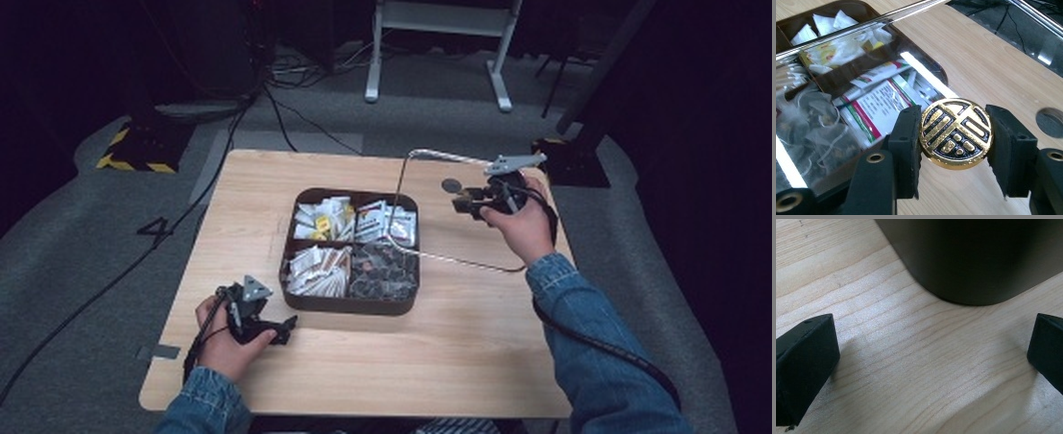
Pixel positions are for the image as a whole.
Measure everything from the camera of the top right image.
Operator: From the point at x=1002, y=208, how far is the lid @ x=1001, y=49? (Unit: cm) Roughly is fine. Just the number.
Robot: 26
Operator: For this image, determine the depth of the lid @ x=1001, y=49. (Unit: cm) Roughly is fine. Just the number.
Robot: 36
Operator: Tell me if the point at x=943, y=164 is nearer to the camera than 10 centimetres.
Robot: Yes
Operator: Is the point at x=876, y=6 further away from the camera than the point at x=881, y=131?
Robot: Yes
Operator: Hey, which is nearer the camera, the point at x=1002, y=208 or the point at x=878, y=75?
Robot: point at x=1002, y=208
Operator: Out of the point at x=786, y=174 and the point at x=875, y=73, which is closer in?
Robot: point at x=786, y=174
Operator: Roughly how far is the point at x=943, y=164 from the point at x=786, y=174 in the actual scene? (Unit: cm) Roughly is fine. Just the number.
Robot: 18
